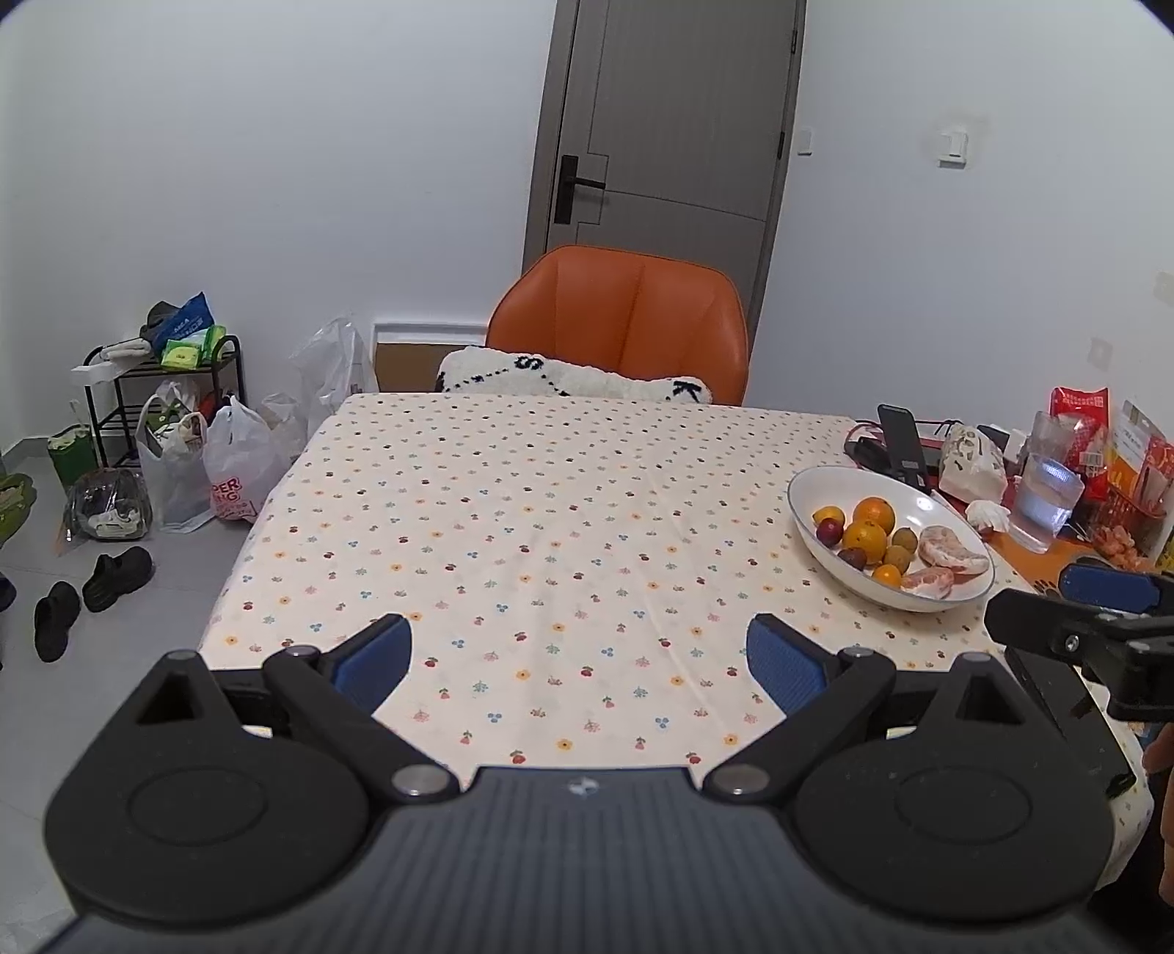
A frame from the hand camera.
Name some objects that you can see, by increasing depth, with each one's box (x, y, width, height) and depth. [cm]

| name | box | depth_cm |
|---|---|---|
| orange fruit | [841, 520, 46, 45] | 40.4 |
| orange fruit | [853, 497, 43, 39] | 43.9 |
| clear plastic cup | [1010, 453, 74, 101] | 46.9 |
| white plate | [787, 466, 207, 147] | 47.5 |
| black cordless phone | [878, 404, 52, 89] | 59.1 |
| brown leather chair | [486, 246, 262, 159] | 99.1 |
| white plastic bag | [135, 394, 78, 139] | 133.2 |
| white plastic bag | [203, 396, 86, 126] | 134.5 |
| white plastic bag | [291, 318, 88, 119] | 152.8 |
| gray door | [545, 0, 250, 310] | 155.9 |
| black metal rack | [84, 335, 163, 132] | 156.3 |
| white plastic bag | [258, 393, 49, 69] | 159.4 |

